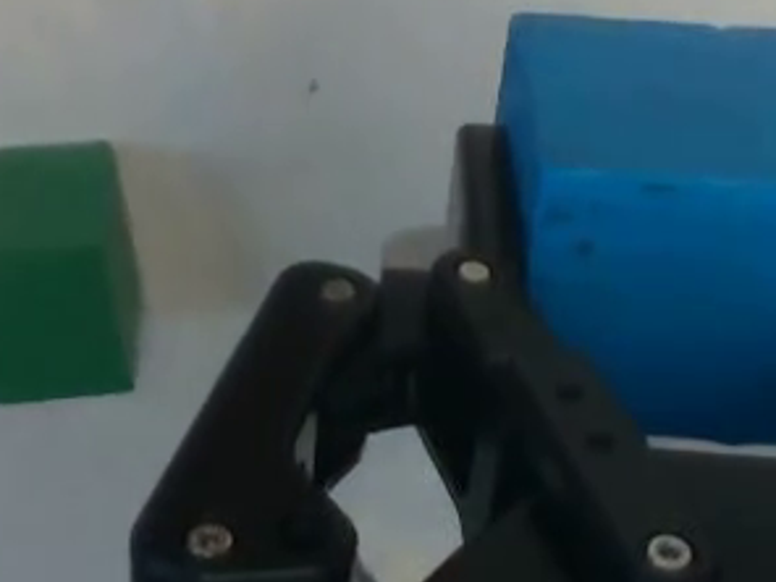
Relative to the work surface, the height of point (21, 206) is 0.029 metres.
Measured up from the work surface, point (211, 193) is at 0.000 metres.
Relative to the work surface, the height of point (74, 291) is 0.049 metres.
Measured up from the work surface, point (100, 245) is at 0.048 metres.
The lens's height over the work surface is 0.389 metres.
